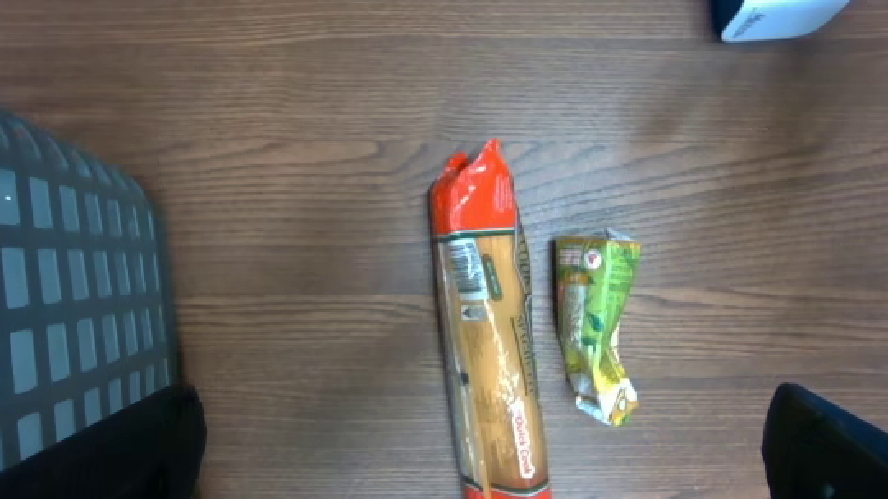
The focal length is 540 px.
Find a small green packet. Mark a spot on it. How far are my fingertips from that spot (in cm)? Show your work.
Where the fingertips would meet: at (472, 413), depth: about 9.5 cm
Small green packet: at (598, 258), depth: about 37.8 cm
Ahead = object depth - fingertip depth = 37.8 - 9.5 = 28.3 cm
Right of the fingertips: about 8.6 cm
Down from the fingertips: about -1.0 cm
Total distance = sqrt(ahead^2 + right^2 + down^2) = sqrt(28.3^2 + 8.6^2 + (-1.0)^2) = 29.6 cm
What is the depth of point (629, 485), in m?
0.43
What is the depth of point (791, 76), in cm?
46.0
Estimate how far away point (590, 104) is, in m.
0.45
